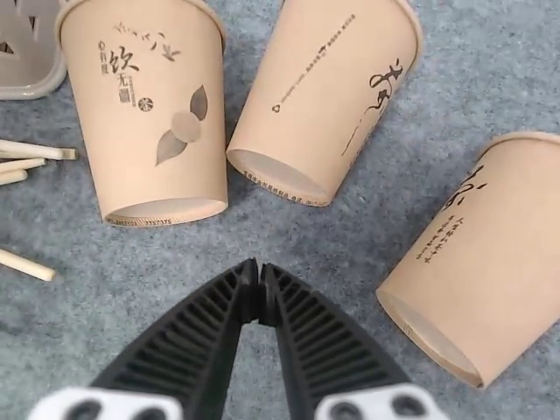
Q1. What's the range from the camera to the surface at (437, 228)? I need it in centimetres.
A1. I'd say 16.1 centimetres.

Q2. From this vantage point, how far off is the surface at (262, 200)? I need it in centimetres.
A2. Somewhere near 20.1 centimetres.

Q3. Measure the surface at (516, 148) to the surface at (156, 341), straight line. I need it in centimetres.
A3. About 15.1 centimetres, straight-line.

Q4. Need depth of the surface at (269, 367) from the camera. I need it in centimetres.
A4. That's 17.6 centimetres.

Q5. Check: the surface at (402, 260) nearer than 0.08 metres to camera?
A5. no

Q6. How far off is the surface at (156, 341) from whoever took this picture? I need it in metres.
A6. 0.092 metres from the camera.

